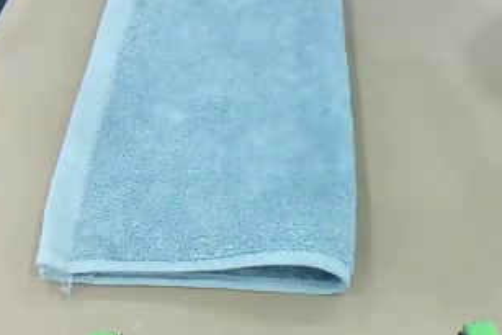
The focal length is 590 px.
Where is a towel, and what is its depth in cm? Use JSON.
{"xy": [203, 174], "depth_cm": 34.6}
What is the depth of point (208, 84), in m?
0.390
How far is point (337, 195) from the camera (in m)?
0.345
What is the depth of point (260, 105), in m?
0.382
